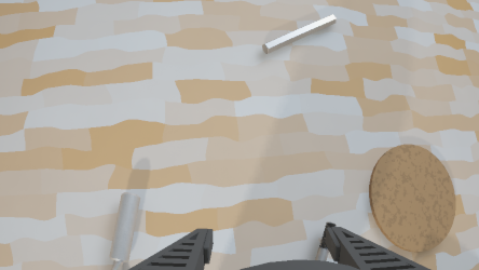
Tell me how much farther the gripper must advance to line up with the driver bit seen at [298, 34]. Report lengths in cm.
16.3 centimetres
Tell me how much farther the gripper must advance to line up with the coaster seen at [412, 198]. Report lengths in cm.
11.6 centimetres
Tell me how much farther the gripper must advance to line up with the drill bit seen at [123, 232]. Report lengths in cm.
5.6 centimetres
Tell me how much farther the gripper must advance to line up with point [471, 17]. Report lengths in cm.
25.7 centimetres
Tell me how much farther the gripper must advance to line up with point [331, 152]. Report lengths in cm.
12.5 centimetres
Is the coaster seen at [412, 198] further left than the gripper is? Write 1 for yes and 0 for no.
0
